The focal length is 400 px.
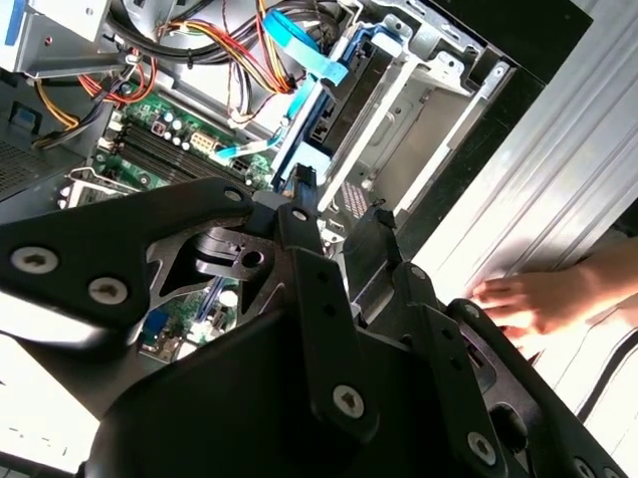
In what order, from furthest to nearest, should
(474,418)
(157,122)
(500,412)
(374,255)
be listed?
1. (157,122)
2. (374,255)
3. (500,412)
4. (474,418)

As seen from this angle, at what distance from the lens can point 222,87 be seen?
37.1 centimetres

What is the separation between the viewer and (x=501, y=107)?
0.216m

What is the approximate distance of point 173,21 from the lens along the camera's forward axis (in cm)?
30.4

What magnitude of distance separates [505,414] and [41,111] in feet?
1.472

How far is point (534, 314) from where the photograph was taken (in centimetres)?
43.0

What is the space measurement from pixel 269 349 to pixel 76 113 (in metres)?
0.399

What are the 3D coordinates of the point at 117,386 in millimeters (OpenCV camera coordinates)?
(-32, 23, 63)

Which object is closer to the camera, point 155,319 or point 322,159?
point 322,159

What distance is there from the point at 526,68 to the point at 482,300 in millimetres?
305

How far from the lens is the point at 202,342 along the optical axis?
19.08 inches

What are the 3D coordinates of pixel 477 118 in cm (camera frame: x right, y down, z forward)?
(8.9, -6.7, 22.1)

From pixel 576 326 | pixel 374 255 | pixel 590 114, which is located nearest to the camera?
pixel 374 255

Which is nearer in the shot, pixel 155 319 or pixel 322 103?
pixel 322 103

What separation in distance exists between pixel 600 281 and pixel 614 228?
92mm

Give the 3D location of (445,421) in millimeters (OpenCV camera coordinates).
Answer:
(23, 32, 70)

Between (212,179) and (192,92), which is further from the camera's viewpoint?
(192,92)

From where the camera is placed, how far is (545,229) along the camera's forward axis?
0.445 m

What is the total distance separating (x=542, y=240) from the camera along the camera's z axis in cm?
45.1

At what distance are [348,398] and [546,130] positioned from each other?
0.423 metres

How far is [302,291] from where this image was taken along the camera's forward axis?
0.083 metres

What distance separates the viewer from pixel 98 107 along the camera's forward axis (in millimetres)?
357

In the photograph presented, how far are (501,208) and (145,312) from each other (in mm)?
435
